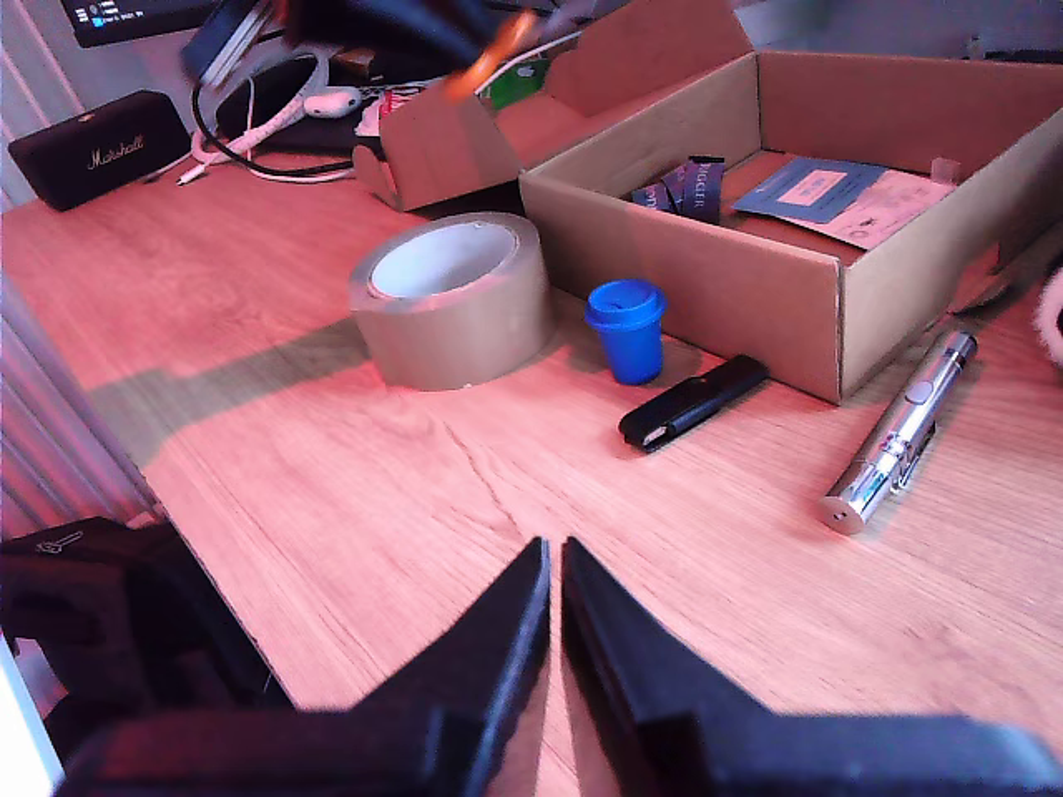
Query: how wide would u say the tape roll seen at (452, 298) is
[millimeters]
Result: I'd estimate 101 mm.
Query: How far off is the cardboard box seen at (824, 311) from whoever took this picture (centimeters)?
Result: It's roughly 29.1 cm from the lens.
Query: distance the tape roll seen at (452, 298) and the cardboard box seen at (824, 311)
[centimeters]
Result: It's about 16.9 cm.
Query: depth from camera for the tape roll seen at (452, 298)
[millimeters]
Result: Approximately 365 mm.
